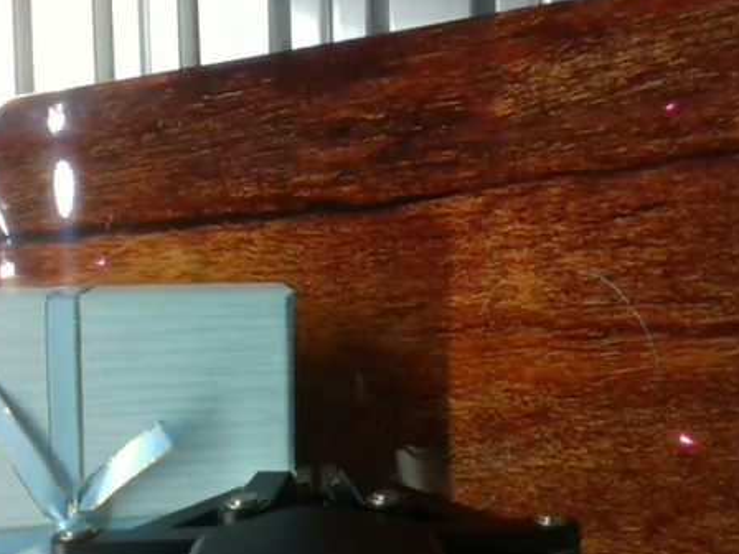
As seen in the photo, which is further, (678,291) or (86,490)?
(678,291)

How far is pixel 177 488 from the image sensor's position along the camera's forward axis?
20.5 cm

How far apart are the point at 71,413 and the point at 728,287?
0.717ft

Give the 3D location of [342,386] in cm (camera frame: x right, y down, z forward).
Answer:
(-1.1, 4.4, 29.8)

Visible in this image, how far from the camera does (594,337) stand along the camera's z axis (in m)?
0.277

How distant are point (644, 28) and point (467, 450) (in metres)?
0.166

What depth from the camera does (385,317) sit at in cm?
29.3

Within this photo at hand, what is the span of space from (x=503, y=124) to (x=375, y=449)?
135mm

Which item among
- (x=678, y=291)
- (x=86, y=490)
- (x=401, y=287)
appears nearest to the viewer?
(x=86, y=490)

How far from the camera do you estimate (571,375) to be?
0.915ft

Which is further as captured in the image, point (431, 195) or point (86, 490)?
point (431, 195)

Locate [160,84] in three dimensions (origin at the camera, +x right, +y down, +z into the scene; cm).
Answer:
(-8.7, -8.1, 30.8)

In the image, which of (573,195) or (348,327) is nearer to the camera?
(573,195)

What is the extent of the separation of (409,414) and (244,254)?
0.304 feet

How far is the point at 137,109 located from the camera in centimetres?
31.1

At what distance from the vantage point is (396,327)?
292 mm

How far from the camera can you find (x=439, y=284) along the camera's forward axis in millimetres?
288

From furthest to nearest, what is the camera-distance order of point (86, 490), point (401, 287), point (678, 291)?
point (401, 287), point (678, 291), point (86, 490)

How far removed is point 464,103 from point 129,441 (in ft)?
0.558

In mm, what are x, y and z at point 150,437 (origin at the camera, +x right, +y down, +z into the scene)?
(-60, 44, 202)

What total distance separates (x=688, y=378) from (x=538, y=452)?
5.9 cm

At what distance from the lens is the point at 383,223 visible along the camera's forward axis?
0.955 ft

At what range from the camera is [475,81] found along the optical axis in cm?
28.1
